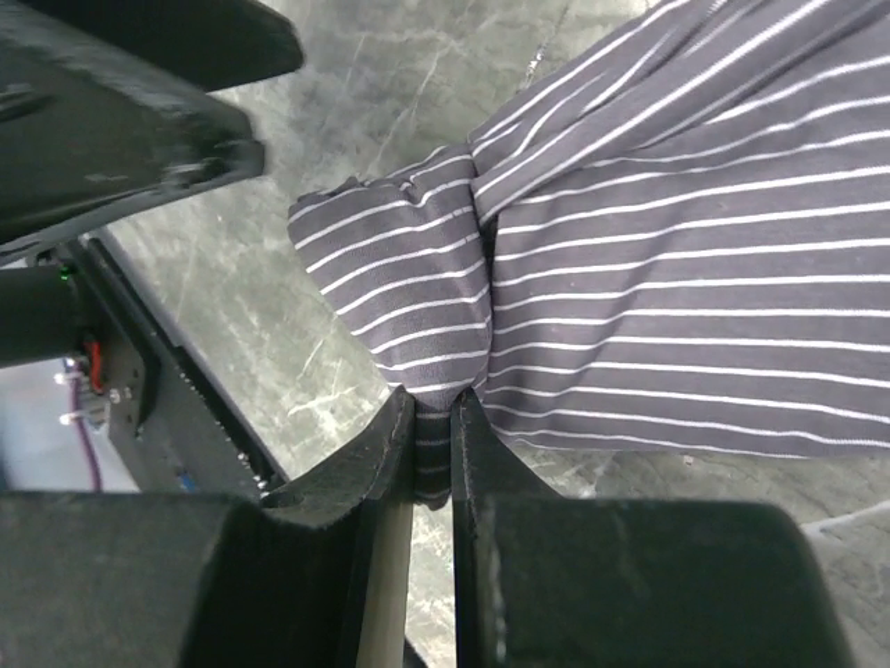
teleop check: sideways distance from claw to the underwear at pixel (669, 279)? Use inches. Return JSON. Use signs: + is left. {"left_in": -2.1}
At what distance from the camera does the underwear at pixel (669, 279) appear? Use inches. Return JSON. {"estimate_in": 4.8}
